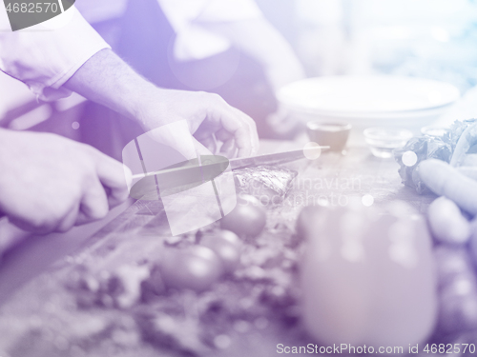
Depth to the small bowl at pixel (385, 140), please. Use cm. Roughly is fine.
It's 67 cm away.
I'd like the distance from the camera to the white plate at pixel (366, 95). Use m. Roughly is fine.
0.69 m.
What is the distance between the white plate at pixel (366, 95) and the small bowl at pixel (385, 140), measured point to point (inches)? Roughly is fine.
Best guess: 3 in.
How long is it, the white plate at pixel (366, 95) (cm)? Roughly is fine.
I make the white plate at pixel (366, 95) about 26 cm.
